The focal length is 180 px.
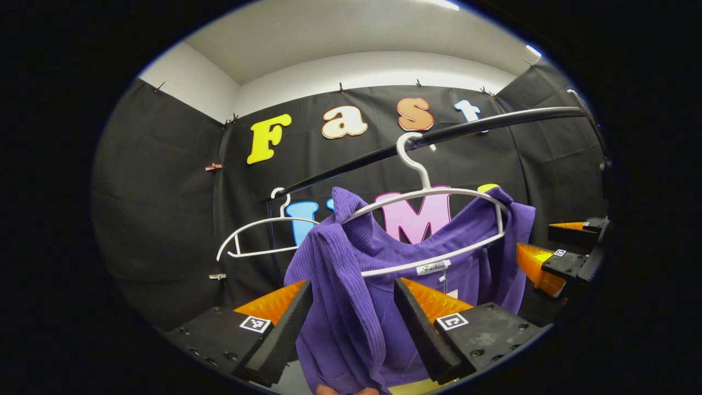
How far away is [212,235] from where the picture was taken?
75.1cm

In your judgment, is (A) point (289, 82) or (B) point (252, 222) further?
(A) point (289, 82)

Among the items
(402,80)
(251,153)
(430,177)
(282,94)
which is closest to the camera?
(430,177)

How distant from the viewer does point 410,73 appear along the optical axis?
101.5 centimetres

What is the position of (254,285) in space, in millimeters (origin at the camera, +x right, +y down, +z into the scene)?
(-535, 559, 767)

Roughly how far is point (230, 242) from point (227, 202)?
0.853ft

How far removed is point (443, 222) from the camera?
67.5 centimetres

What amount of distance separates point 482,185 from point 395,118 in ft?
1.940

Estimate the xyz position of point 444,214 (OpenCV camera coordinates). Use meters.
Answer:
(0.411, 0.082, 0.678)

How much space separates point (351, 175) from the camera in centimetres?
77.3

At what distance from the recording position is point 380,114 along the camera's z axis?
0.818 metres

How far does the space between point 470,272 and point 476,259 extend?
0.096 ft

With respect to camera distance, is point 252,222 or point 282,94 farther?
point 282,94

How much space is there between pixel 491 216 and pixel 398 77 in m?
1.399

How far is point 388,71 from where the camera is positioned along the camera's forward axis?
1082mm

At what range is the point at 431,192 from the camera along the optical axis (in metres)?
0.186

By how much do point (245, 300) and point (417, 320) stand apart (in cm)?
112.7

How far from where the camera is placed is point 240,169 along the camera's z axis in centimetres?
84.5

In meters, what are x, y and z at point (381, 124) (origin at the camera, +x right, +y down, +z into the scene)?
(0.163, -0.417, 0.805)

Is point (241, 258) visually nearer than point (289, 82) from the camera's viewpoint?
Yes

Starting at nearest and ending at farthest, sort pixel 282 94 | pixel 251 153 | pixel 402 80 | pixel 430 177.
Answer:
pixel 430 177 < pixel 251 153 < pixel 402 80 < pixel 282 94

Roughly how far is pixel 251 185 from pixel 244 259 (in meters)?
0.469

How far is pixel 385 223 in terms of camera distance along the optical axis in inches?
27.72
